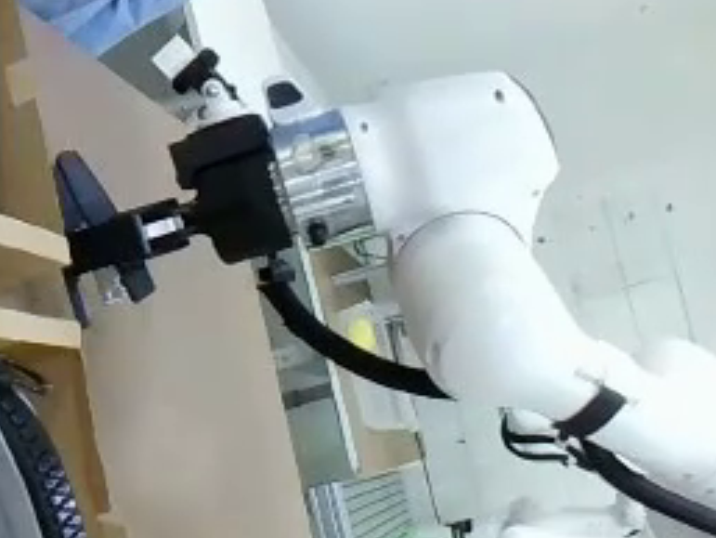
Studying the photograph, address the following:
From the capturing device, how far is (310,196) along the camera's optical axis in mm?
644

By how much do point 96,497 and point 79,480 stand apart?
0.56 inches

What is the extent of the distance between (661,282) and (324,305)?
5.317ft

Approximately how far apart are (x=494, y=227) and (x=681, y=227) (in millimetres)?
2895

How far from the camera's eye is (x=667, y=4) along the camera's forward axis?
332.1 centimetres

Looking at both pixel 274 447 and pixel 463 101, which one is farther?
pixel 274 447

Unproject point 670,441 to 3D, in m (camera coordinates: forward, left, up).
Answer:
(0.635, -0.206, -0.106)

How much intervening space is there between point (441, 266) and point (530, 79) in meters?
3.010

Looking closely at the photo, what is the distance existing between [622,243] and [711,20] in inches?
34.79

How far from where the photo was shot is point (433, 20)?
3191 millimetres

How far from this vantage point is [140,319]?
86.2cm

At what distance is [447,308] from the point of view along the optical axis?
623 millimetres

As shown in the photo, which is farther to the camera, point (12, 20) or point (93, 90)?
point (93, 90)

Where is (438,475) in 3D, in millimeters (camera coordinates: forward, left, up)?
(3331, -281, -678)

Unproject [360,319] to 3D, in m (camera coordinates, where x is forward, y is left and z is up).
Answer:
(2.336, -0.008, -0.114)

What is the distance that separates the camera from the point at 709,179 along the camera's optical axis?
3.357m

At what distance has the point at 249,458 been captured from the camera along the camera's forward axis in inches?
41.09

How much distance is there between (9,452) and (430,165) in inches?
13.28

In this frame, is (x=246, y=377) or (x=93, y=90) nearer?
(x=93, y=90)

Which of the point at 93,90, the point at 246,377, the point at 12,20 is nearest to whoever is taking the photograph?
the point at 12,20

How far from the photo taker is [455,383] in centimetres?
62.1

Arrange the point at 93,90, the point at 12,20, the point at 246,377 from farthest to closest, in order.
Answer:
the point at 246,377 > the point at 93,90 > the point at 12,20

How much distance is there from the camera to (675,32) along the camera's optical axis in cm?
344.5
